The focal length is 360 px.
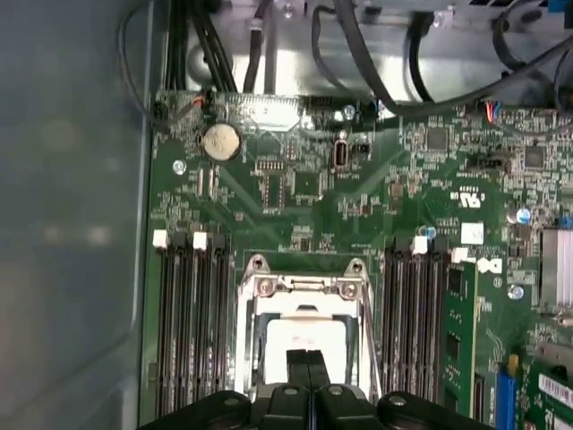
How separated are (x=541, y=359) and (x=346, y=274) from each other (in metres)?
0.105

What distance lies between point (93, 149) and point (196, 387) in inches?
5.32

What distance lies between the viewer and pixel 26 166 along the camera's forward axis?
0.107m

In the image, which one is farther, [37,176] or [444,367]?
[444,367]

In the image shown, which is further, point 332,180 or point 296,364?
point 332,180

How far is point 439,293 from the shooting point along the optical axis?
0.642 feet

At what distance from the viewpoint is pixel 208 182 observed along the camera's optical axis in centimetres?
20.0

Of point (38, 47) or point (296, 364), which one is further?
point (296, 364)

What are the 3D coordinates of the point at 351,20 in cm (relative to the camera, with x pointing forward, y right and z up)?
(13.8, 2.6, 7.8)

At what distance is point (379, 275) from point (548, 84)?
0.482 feet

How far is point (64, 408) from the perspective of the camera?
0.131m

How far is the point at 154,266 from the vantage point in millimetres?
196

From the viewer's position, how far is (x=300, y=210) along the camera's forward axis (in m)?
0.201

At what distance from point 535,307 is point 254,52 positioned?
0.224 m

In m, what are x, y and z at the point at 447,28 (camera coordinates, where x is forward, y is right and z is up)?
(0.219, 0.101, 0.119)

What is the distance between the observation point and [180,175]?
20.0 centimetres

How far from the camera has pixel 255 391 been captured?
0.633ft

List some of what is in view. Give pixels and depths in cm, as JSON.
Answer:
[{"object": "cpu", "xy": [301, 333], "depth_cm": 19.0}]
